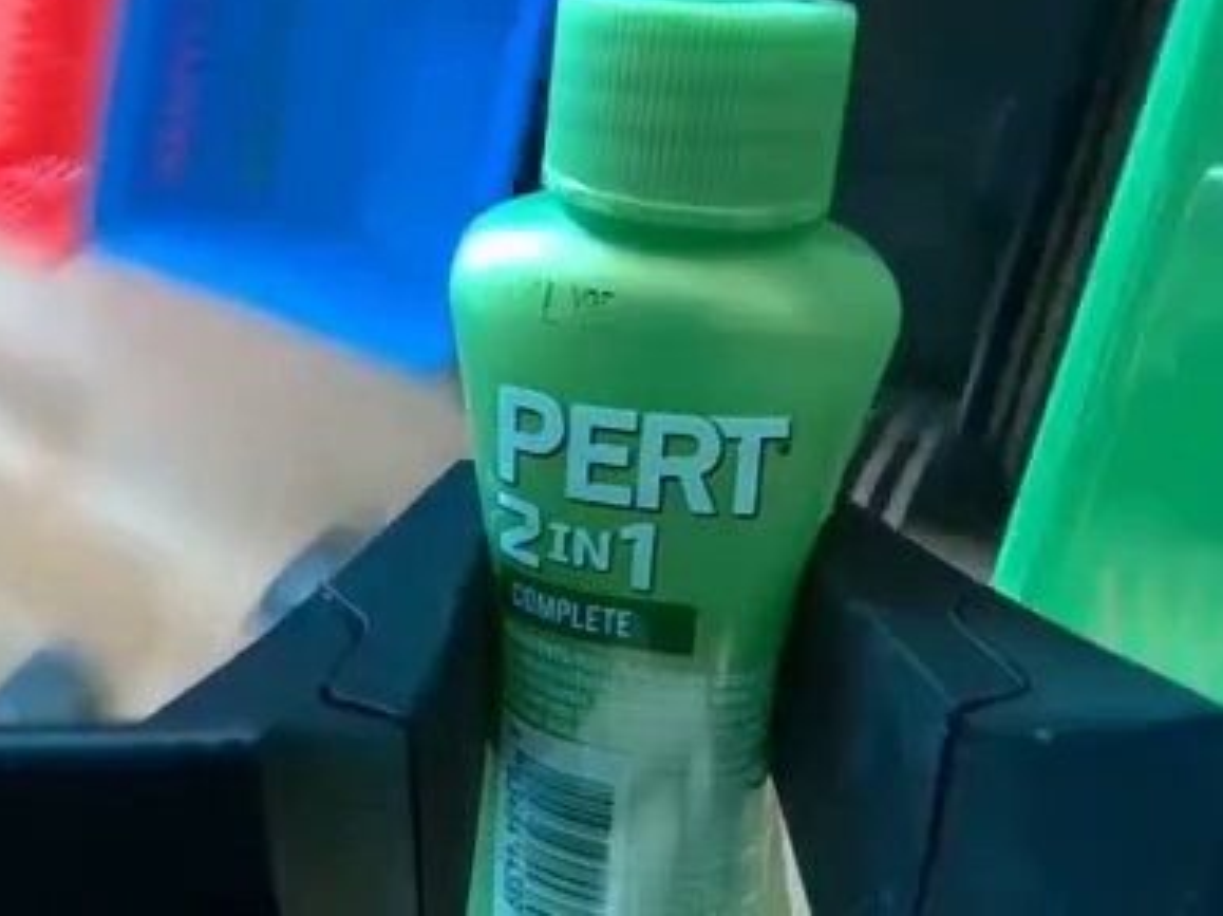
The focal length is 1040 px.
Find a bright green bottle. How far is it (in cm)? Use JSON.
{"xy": [676, 312], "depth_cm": 6.8}
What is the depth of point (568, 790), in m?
0.08
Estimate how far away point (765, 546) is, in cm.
7.6
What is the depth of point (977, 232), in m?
0.21
